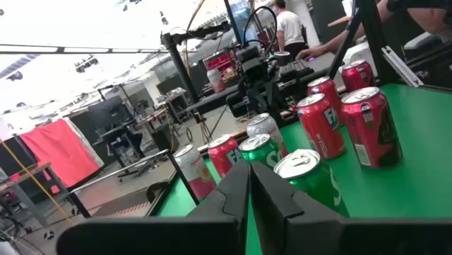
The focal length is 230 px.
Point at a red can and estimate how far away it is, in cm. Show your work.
Location: (371, 127)
Edge pixels: (359, 89), (382, 166)
Size in pixels = sqrt((382 - 359)^2 + (166 - 89)^2) = 80 px
Physical size ≈ 12.6 cm
Distance = focal length * physical size / size in pixels = 230 * 12.6 / 80 = 36.2 cm
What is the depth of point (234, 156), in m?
0.465
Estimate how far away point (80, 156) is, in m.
4.984
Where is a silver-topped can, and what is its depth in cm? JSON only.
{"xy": [301, 168], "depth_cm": 23.5}
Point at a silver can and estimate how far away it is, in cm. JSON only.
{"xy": [261, 125], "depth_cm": 47.3}
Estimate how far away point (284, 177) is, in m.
0.236
